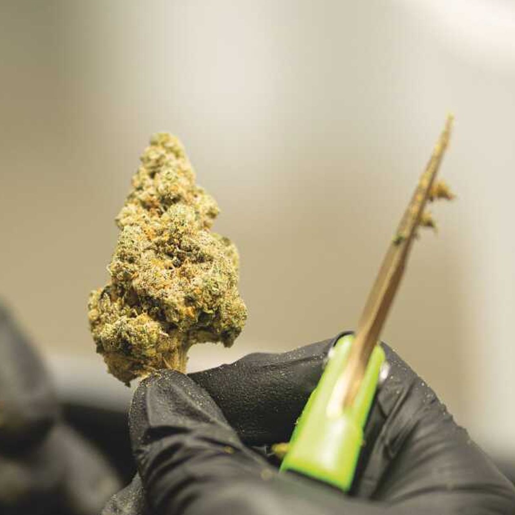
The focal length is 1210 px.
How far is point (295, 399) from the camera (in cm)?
27.4
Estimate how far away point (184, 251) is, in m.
0.27
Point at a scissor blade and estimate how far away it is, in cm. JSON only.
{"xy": [387, 281], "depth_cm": 24.9}
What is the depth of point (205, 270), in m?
0.27
